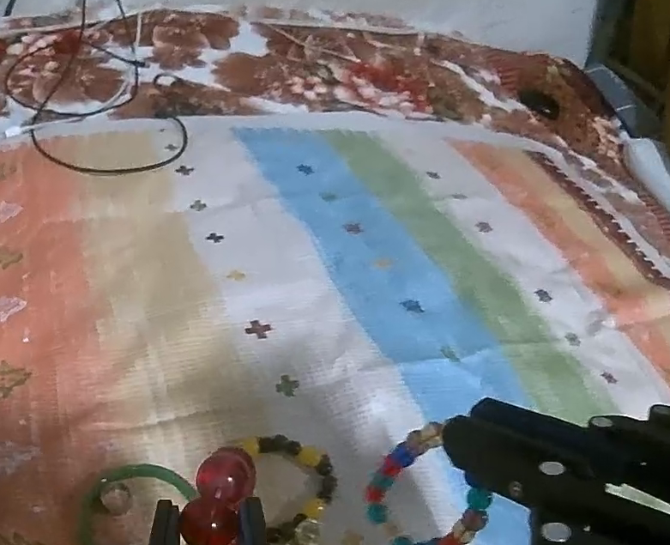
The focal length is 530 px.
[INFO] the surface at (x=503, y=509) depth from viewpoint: 31.9 centimeters
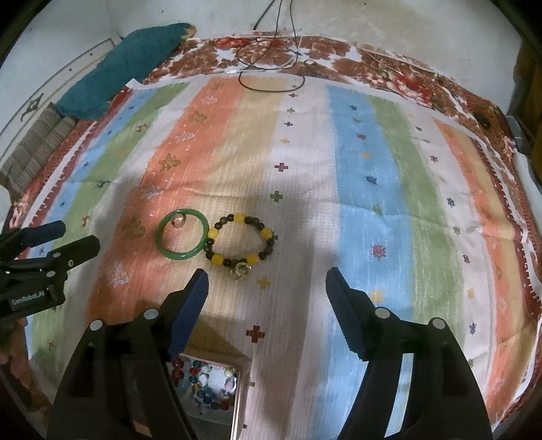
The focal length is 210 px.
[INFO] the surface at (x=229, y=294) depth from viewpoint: 21.5 centimeters
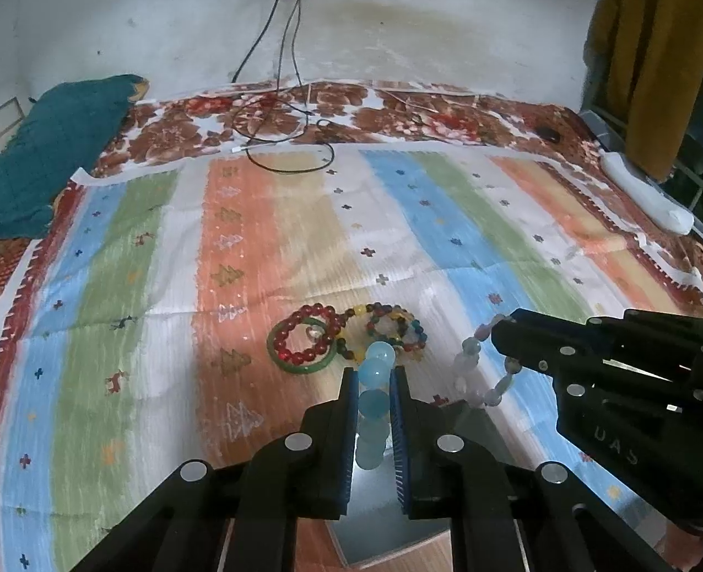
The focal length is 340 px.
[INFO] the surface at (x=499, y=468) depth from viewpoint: 6.3 centimeters
